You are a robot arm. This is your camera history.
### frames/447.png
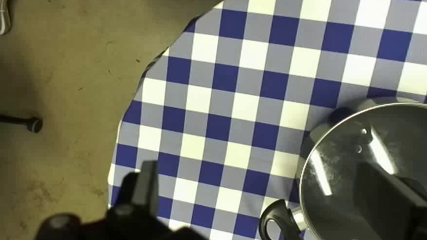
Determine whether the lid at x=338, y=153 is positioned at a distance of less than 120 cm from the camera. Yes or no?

yes

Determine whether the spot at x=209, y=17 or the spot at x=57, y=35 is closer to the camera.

the spot at x=209, y=17

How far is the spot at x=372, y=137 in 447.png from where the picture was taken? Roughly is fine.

59 cm

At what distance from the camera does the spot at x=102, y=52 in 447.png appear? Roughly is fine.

146 cm

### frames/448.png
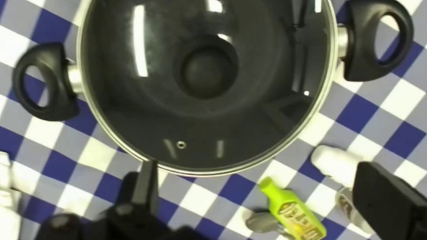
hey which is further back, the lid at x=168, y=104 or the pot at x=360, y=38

the lid

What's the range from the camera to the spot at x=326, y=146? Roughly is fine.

50 cm

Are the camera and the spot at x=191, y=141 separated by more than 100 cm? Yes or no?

no

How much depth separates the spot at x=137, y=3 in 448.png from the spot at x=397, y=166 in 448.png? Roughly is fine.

11 cm

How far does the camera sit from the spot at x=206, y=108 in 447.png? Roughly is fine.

63 cm

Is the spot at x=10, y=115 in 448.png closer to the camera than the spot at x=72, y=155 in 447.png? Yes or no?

yes

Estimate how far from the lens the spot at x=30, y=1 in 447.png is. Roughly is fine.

147 cm

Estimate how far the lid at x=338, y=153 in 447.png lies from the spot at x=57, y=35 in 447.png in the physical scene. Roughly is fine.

129 cm

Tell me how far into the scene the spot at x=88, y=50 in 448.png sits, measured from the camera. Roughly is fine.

37 cm

